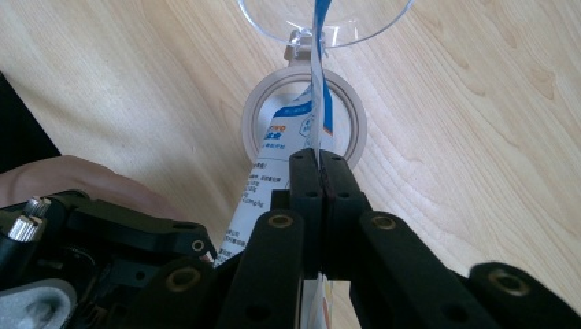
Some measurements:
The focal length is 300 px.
Could you figure out which of the surface at column 218, row 22 and the round white-rimmed container @ column 345, row 119 is farther away? Tell me briefly.
=> the surface at column 218, row 22
Tell me how far into the scene the surface at column 325, row 169 sits, measured from the camera. Tell me briefly.
=> 0.099m.
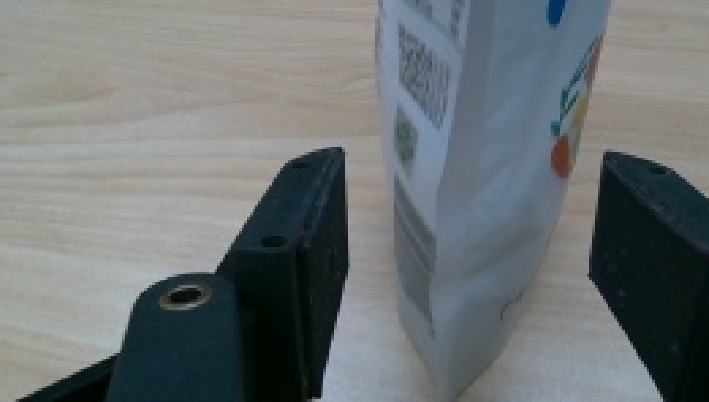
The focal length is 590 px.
Could you figure out which of the surface at column 44, row 330 and the surface at column 601, row 93 is farther away? Tell me briefly.
=> the surface at column 601, row 93
Tell me how far into the scene the surface at column 161, row 340 sits, measured from the camera. Tell me briefly.
=> 0.066m.
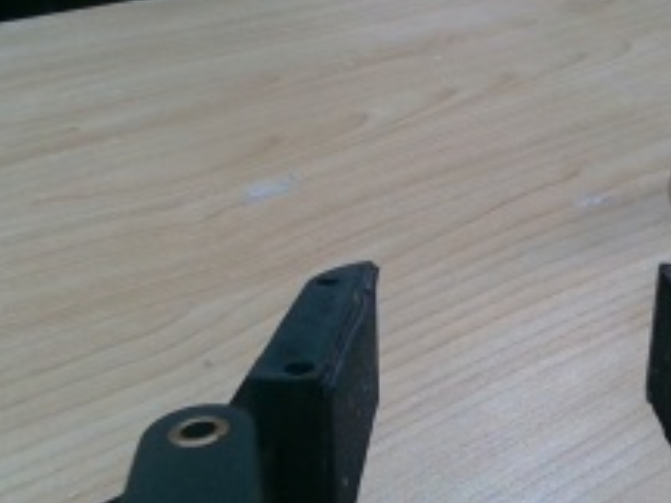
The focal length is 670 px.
Could you figure out which of the surface at column 653, row 51 and the surface at column 147, row 29 is farther away? Tell me briefly.
=> the surface at column 147, row 29
Tell me how far into the scene the surface at column 433, row 392 sits, measured from the camera. Tell me briefly.
=> 0.179m.
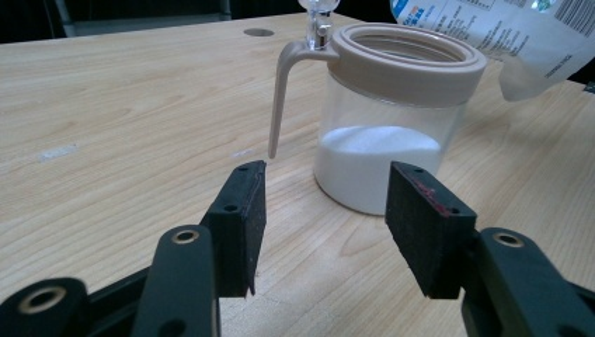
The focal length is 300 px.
Could you figure out which of the surface at column 35, row 127 and the surface at column 129, row 193 is farther away? Tell me briefly.
=> the surface at column 35, row 127
Tell me how far into the scene the pouch @ column 507, row 34 sits, measured from the camera. Tell me briefly.
=> 0.231m.
